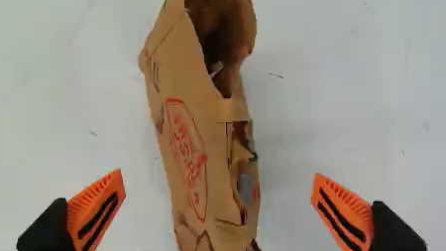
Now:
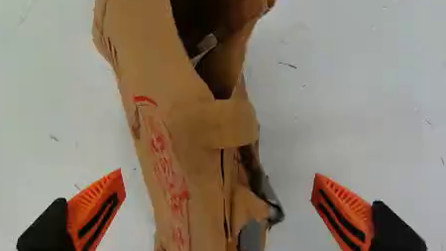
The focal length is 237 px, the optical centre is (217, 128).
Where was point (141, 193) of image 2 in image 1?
[160, 179]
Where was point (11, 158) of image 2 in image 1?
[56, 149]
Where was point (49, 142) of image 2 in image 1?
[87, 136]
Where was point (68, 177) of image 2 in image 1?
[102, 164]
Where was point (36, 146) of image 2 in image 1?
[77, 139]
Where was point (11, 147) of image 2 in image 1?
[57, 140]
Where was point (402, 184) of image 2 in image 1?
[371, 172]
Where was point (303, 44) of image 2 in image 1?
[289, 60]
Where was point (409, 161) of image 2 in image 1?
[376, 153]
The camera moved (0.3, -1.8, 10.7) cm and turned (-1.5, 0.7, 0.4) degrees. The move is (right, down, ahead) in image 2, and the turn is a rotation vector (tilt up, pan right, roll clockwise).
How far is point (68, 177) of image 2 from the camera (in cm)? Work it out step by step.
Same point in image 1: (102, 164)
Lens distortion: small
Corrected for the turn = (102, 164) rotated by (1.5, -0.7, -0.4) degrees = (99, 159)
Parallax in x = 99 − 68 = 31 px
Pixels from centre = 99 − 217 = -118 px
Depth = (focal length × move right − pixels from centre × move ahead) ÷ parallax = (237 × 0.3 − (-118) × 10.7) ÷ 31 = (71.1 − (-1262.6)) ÷ 31 = 1333.7 ÷ 31 = 43.0 cm
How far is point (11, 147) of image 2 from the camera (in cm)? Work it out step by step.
Same point in image 1: (57, 140)
Lens distortion: small
Corrected for the turn = (57, 140) rotated by (1.5, -0.7, -0.4) degrees = (53, 135)
Parallax in x = 53 − 11 = 42 px
Pixels from centre = 53 − 217 = -164 px
Depth = (focal length × move right − pixels from centre × move ahead) ÷ parallax = (237 × 0.3 − (-164) × 10.7) ÷ 42 = (71.1 − (-1754.8)) ÷ 42 = 1825.9 ÷ 42 = 43.5 cm
